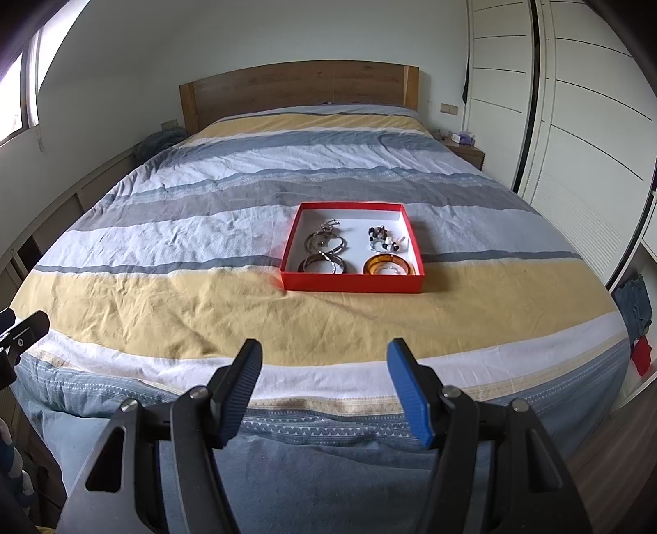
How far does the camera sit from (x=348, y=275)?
34.4cm

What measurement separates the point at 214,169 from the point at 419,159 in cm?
78.1

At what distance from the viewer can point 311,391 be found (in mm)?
249

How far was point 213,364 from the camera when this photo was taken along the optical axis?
0.892 ft

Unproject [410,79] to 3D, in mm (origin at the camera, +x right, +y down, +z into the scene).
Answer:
(646, -1493, 1404)

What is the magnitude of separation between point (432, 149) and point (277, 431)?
125.2 cm

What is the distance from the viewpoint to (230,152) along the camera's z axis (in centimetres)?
100.5

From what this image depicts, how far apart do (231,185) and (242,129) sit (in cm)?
92.2

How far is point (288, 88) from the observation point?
148.4 cm

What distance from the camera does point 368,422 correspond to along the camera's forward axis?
0.22 m

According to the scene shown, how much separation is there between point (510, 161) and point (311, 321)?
5.884 feet

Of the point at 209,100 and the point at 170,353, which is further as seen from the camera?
the point at 209,100

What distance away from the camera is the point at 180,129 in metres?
1.57

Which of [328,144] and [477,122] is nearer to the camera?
[328,144]

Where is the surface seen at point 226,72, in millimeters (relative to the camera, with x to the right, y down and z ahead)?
(-750, -1557, 1339)

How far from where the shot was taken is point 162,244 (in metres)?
0.47

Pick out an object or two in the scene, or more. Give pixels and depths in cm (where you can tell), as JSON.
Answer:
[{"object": "shallow red box", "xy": [352, 284], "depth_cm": 35.2}, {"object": "amber bangle", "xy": [386, 265]}, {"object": "striped bed", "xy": [205, 294], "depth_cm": 35.6}]

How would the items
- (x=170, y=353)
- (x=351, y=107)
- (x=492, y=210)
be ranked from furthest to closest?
(x=351, y=107) > (x=492, y=210) > (x=170, y=353)
